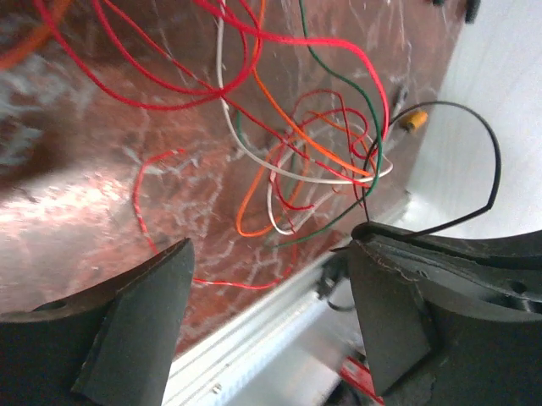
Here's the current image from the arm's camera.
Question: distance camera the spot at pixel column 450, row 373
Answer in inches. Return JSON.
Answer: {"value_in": 2.6}

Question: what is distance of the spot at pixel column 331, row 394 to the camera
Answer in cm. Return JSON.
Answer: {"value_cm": 90.6}

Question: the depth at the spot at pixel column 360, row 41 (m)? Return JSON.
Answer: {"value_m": 0.311}

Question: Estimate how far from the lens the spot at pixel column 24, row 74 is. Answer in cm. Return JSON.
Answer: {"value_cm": 12.2}

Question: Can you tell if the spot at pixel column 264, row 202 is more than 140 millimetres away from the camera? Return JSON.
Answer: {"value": true}

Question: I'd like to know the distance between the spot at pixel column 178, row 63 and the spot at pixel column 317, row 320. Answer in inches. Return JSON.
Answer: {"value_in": 18.2}

